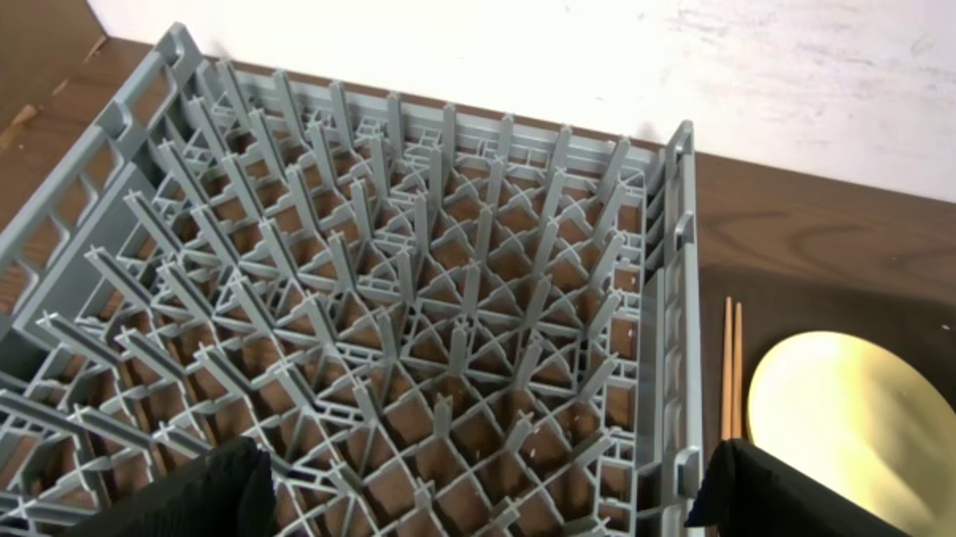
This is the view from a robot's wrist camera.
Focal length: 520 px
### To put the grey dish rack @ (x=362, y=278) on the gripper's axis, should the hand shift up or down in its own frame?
down

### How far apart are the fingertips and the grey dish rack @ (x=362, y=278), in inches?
around 14.8 inches

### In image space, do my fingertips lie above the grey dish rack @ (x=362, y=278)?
no

